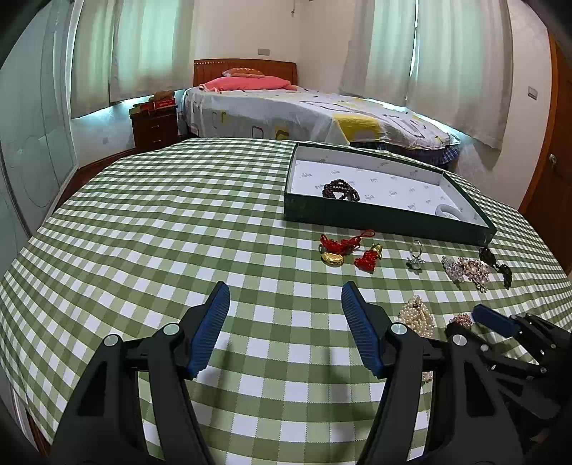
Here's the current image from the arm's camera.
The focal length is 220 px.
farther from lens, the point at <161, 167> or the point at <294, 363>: the point at <161, 167>
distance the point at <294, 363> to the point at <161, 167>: 41.0 cm
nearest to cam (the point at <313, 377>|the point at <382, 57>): the point at <313, 377>
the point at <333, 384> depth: 11.8 cm
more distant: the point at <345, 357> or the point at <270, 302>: the point at <270, 302>
